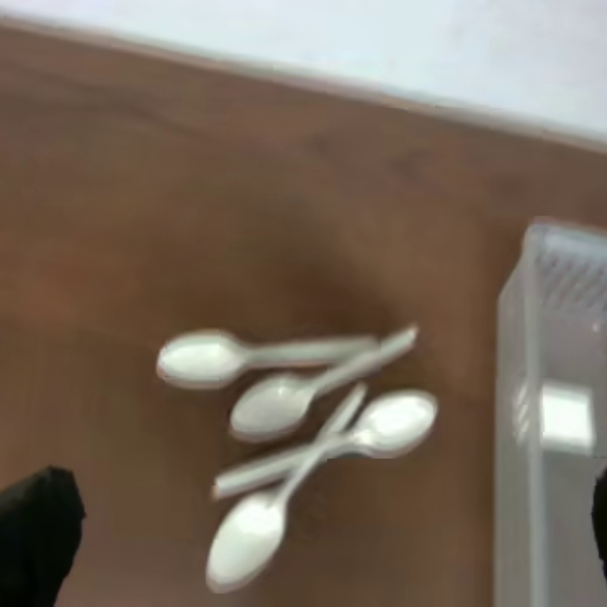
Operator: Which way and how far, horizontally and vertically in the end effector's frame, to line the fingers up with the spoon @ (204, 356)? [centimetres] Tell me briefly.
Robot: You'd move 9.4cm left and 14.6cm down.
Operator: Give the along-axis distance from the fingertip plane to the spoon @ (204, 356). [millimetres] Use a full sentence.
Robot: Ignoring sideways offset, the spoon @ (204, 356) is ahead of the fingertips along the gripper's axis by 284mm.
